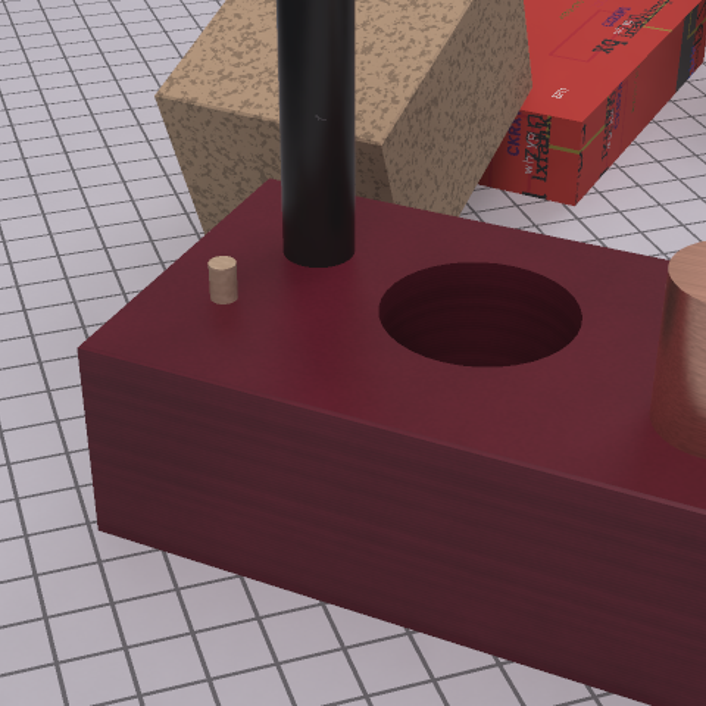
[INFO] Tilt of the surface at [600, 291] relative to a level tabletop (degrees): 0
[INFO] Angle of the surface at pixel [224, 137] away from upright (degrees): 21
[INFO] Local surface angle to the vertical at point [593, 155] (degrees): 0
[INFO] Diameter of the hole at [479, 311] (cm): 4
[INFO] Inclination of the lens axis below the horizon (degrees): 33
